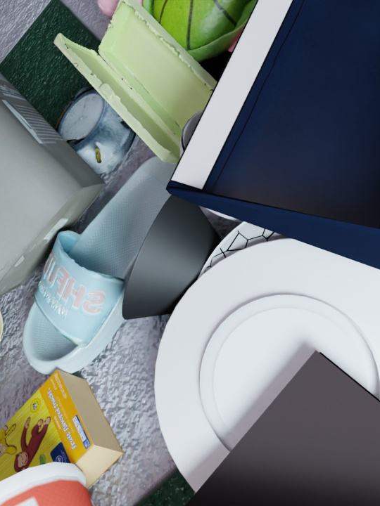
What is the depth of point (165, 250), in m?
0.52
